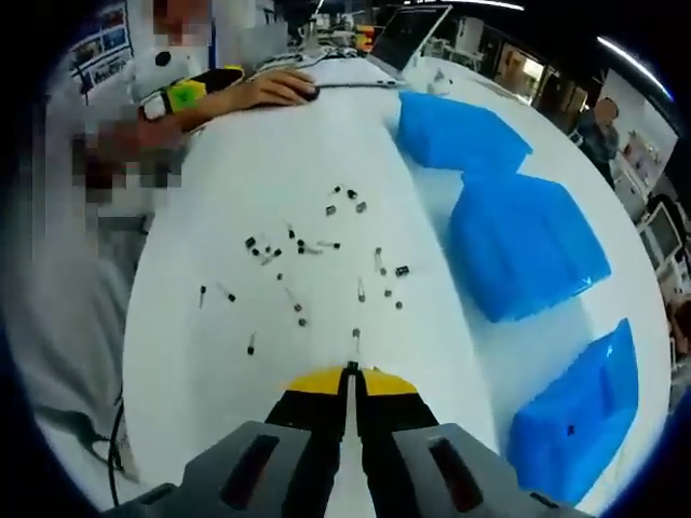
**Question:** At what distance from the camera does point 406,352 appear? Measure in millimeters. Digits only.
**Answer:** 139

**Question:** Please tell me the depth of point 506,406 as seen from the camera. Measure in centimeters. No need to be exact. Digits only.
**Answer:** 11

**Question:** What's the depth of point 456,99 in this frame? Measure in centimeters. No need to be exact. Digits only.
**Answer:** 41

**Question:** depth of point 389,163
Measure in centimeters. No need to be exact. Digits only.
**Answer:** 24

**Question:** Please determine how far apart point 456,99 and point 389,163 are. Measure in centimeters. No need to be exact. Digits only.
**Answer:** 40

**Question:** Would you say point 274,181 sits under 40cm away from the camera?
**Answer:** Yes.

